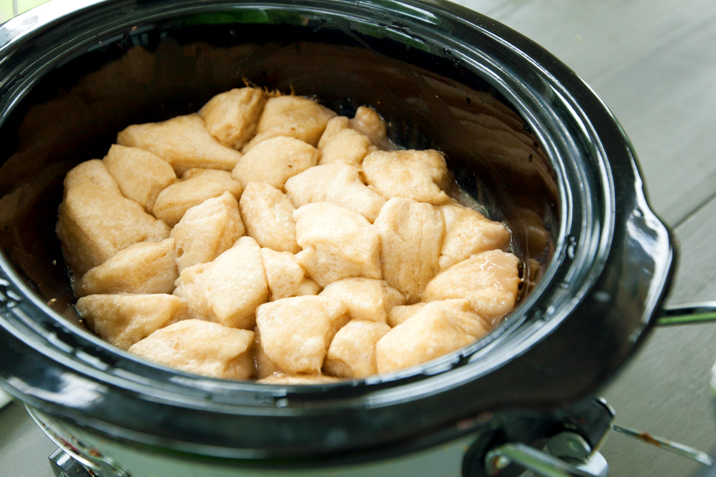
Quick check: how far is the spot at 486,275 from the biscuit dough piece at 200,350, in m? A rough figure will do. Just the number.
0.15
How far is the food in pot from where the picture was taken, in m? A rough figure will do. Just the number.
0.42
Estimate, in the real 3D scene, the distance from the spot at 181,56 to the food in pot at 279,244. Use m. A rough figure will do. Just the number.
0.15
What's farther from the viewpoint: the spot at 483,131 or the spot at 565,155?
spot at 483,131
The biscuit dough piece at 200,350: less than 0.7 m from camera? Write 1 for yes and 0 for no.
1
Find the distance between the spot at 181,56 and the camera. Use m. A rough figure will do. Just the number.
0.49
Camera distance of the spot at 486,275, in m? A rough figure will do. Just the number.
0.41
